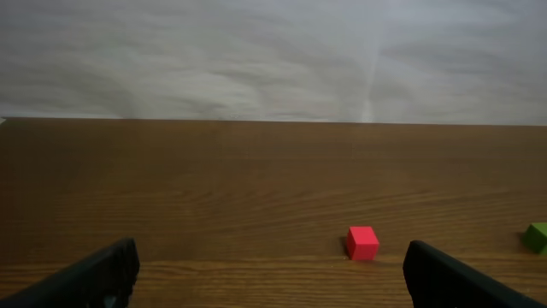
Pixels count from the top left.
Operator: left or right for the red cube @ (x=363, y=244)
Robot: right
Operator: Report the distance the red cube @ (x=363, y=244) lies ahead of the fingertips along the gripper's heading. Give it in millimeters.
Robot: approx. 162 mm
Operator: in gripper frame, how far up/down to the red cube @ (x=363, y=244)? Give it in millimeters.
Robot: 147 mm down
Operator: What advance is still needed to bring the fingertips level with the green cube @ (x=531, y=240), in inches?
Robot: approx. 8.0 in
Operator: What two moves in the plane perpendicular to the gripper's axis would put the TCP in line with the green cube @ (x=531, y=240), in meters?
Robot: 0.310 m to the right / 0.170 m down
